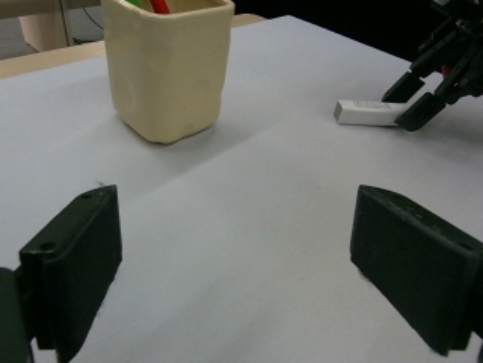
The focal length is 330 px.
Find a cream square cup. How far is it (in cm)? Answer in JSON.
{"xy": [166, 49], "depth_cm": 22.6}
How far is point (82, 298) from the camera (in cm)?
7.3
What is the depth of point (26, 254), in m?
0.065
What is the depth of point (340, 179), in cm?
28.7
